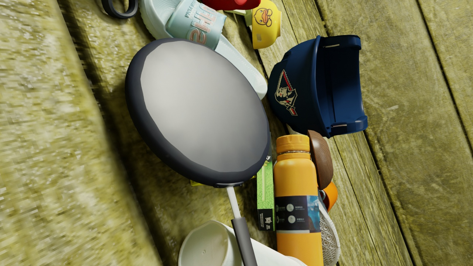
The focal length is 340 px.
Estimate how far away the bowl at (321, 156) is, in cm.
64.3
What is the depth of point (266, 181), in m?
0.57
